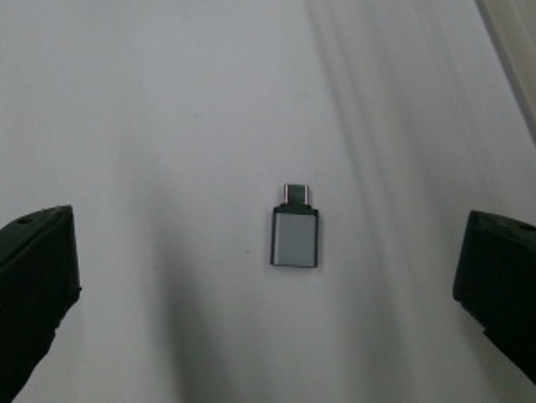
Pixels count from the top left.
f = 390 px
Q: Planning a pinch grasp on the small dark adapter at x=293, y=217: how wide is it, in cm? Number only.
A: 1.3
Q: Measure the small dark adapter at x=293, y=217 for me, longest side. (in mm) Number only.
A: 27
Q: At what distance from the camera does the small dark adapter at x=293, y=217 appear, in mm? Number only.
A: 123
